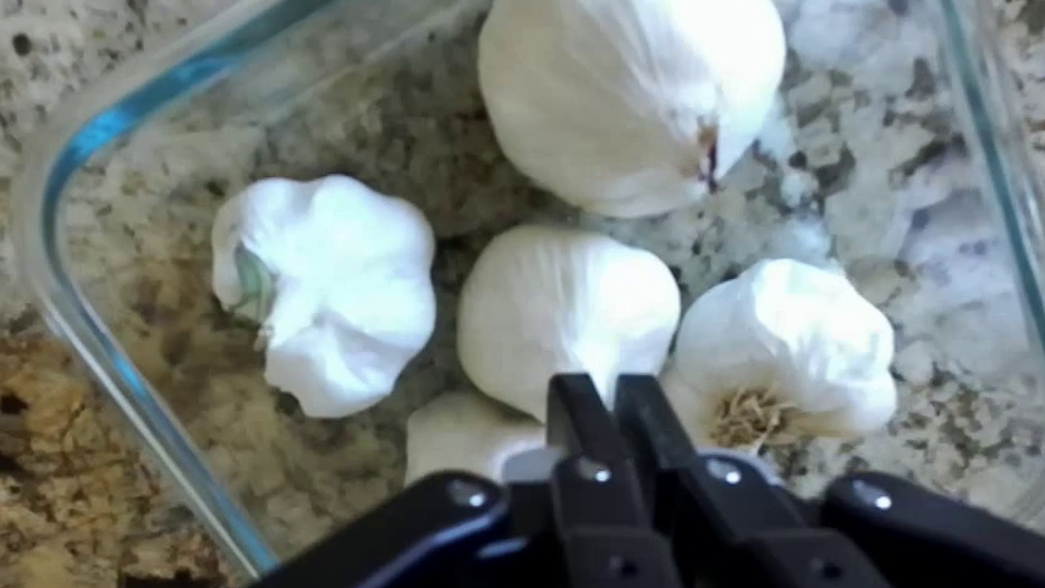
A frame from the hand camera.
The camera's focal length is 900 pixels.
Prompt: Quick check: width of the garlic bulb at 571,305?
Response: About 4.7 centimeters.

